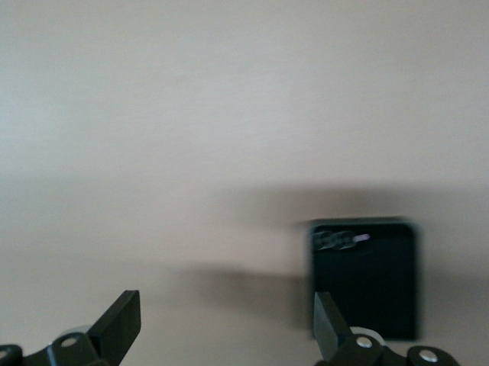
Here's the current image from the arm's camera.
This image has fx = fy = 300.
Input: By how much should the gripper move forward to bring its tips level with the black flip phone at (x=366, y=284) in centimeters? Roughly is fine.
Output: 2 cm
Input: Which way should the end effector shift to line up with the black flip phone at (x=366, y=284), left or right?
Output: Right
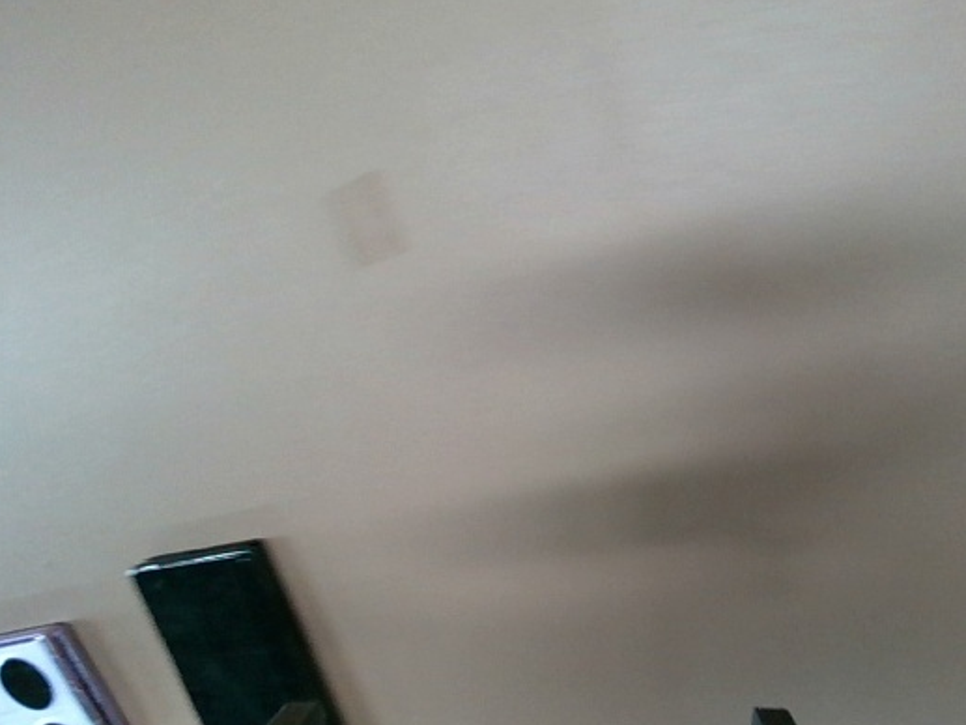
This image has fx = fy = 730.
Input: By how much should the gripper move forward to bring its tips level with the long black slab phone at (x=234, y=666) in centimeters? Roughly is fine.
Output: 17 cm
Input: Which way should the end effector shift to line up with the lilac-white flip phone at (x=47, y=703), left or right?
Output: Left
